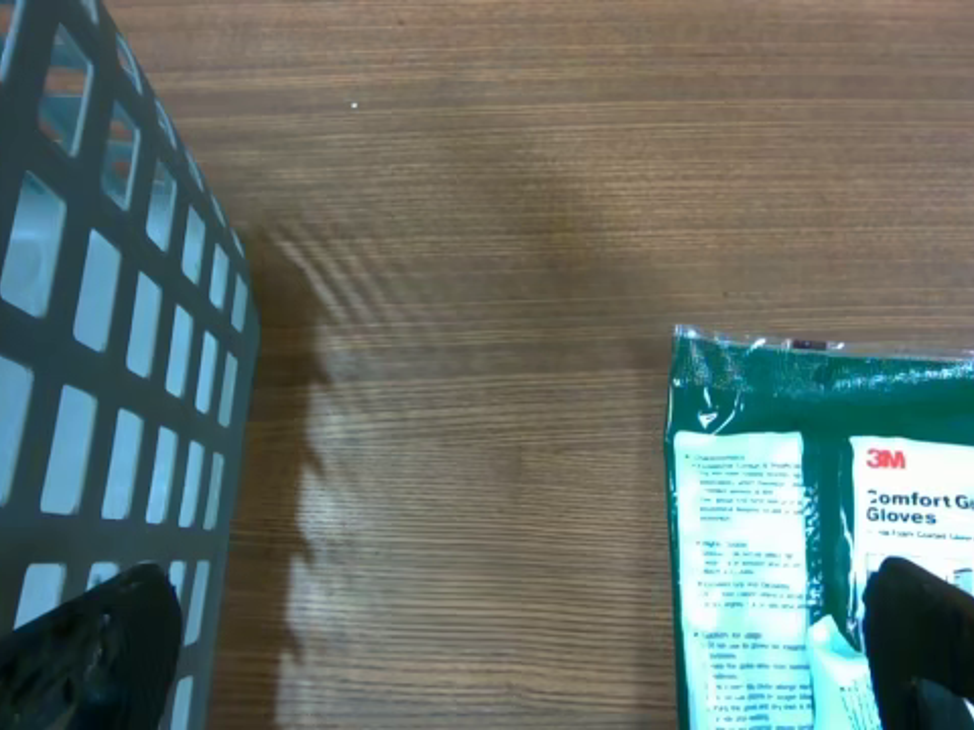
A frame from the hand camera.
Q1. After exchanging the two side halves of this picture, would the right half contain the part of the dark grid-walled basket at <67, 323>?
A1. Yes

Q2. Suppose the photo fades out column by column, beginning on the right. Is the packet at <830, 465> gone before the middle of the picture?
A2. Yes

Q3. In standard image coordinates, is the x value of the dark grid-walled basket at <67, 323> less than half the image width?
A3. Yes

